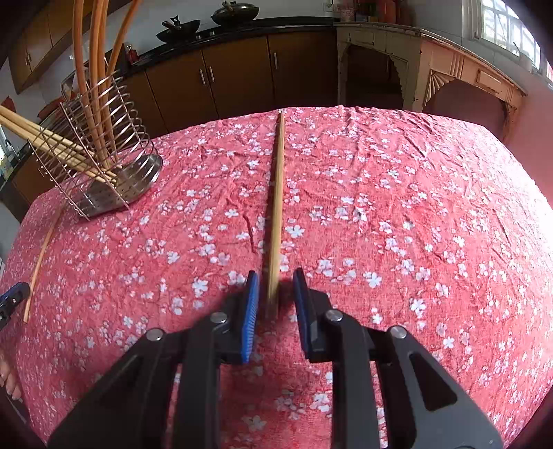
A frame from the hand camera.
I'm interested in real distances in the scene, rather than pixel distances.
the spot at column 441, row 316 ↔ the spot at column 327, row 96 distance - 56.5 inches
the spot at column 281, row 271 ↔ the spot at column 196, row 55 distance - 52.1 inches
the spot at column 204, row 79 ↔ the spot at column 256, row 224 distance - 50.4 inches
